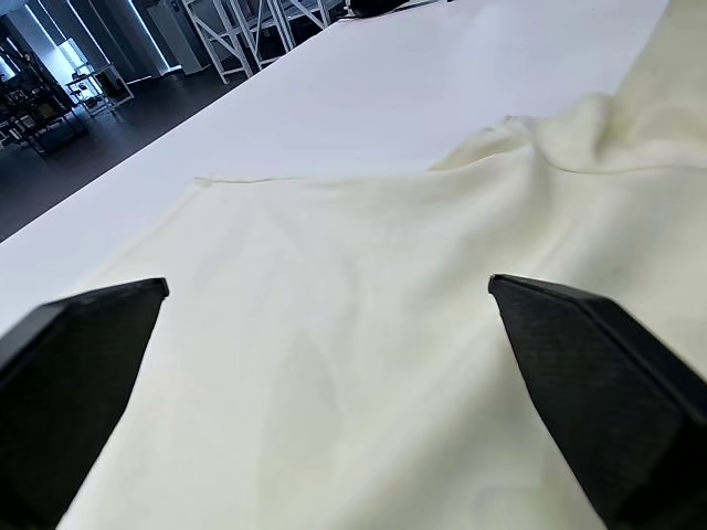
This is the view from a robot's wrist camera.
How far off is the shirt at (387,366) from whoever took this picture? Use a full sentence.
The range from the camera to the shirt at (387,366) is 13.5cm.
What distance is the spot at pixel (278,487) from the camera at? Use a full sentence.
From the lens, the spot at pixel (278,487) is about 11.4cm away.
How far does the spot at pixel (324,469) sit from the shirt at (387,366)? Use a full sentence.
The spot at pixel (324,469) lies at a distance from the shirt at (387,366) of about 4.4cm.
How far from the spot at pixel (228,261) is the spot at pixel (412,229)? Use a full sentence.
The 3D distance between the spot at pixel (412,229) and the spot at pixel (228,261) comes to 12.2cm.
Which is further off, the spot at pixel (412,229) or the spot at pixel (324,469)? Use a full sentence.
Between the spot at pixel (412,229) and the spot at pixel (324,469), the more distant from the lens is the spot at pixel (412,229).
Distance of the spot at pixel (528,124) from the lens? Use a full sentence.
From where the picture was taken, the spot at pixel (528,124) is about 21.1cm away.
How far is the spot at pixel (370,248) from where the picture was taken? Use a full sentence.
The camera depth at the spot at pixel (370,248) is 18.8cm.
